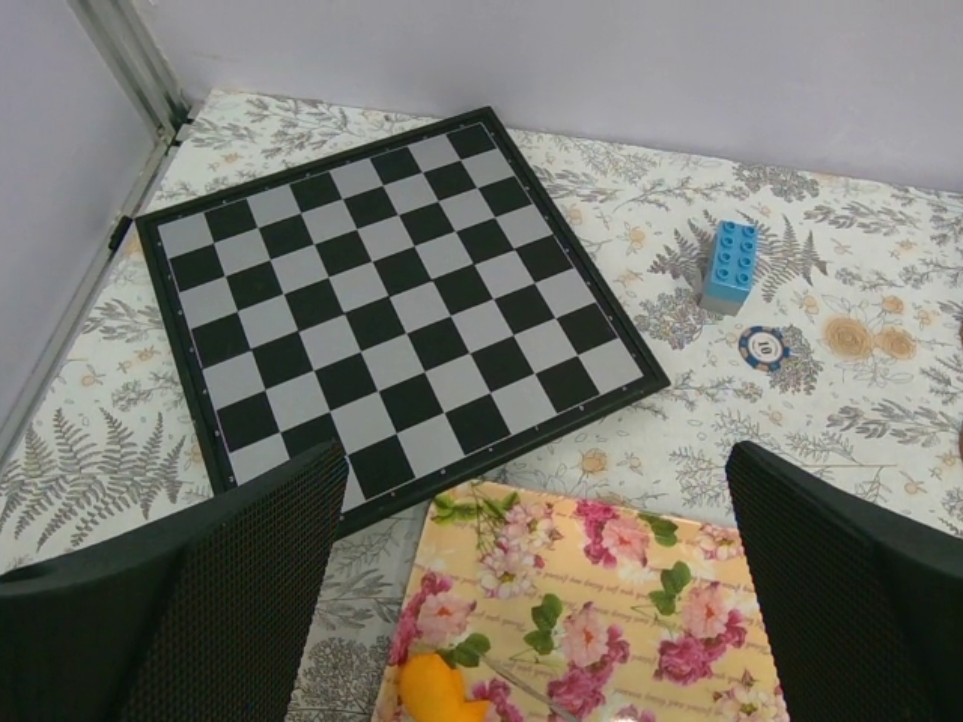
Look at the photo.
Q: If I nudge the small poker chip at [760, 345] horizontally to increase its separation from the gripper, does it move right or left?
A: right
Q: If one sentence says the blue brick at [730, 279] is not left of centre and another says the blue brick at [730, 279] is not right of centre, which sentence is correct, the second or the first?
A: the first
